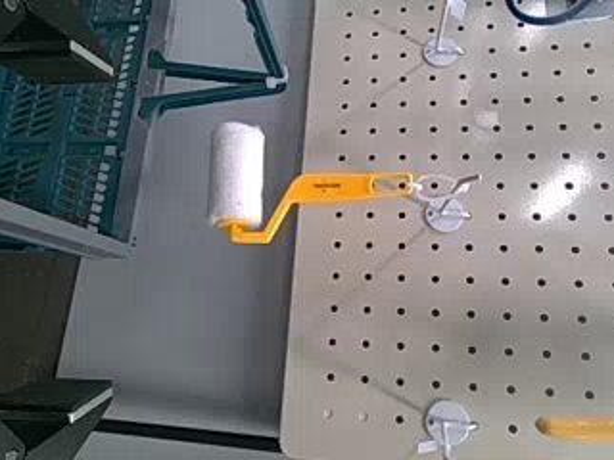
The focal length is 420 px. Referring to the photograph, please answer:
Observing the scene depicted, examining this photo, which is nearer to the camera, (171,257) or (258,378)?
(258,378)

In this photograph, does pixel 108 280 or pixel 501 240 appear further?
pixel 108 280

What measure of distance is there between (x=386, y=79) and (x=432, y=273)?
20.3 cm

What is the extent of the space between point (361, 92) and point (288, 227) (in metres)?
0.16

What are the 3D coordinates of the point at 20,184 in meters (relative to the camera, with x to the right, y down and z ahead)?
(-0.240, -0.038, 0.349)

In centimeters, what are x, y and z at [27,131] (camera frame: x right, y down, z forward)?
(-24.0, -8.5, 36.0)

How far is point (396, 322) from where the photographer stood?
353 mm

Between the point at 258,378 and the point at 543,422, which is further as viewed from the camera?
the point at 258,378

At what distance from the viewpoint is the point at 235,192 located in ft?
1.02

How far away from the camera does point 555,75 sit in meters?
0.39

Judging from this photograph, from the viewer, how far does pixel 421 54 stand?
422 millimetres

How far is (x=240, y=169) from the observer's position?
0.32 m

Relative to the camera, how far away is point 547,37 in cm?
40.2

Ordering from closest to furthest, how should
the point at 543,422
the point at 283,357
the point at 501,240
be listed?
the point at 543,422
the point at 501,240
the point at 283,357

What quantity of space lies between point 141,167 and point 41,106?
0.405 ft

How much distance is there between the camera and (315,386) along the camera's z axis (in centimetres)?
35.0

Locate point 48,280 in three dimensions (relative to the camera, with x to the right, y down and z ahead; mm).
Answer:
(-271, 54, 438)

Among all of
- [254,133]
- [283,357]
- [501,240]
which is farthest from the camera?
[283,357]

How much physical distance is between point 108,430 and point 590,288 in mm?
443

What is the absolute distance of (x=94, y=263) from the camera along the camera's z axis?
1.541 ft

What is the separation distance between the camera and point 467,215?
14.35 inches

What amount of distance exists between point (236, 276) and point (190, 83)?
0.25 meters

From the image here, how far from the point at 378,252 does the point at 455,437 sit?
0.530 ft
